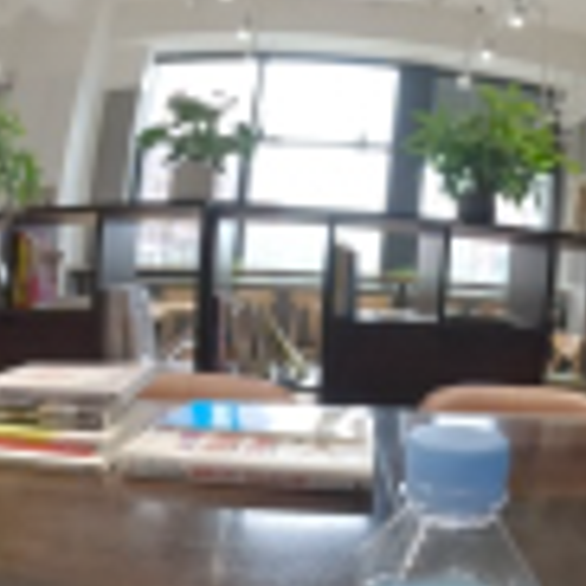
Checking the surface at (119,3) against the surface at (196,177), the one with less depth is the surface at (196,177).
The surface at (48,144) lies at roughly 5.75 metres from the camera.
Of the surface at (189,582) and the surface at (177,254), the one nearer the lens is the surface at (189,582).
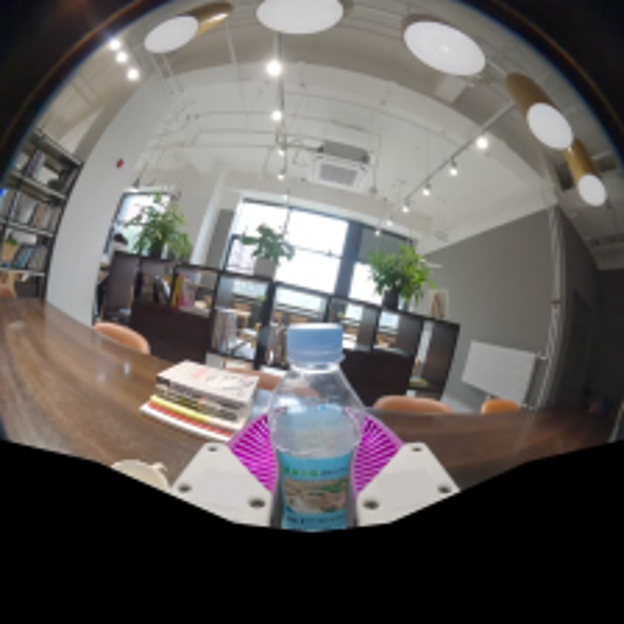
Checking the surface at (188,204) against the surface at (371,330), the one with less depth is the surface at (371,330).
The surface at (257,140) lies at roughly 4.12 metres from the camera.
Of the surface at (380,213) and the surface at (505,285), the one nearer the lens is the surface at (505,285).
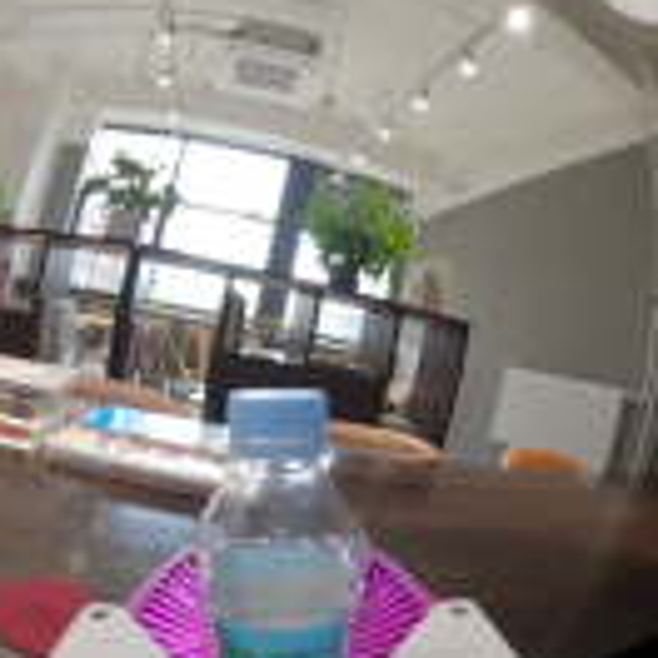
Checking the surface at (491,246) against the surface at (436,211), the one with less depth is the surface at (491,246).
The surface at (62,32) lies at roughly 3.68 metres from the camera.
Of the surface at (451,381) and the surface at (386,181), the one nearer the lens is the surface at (451,381).
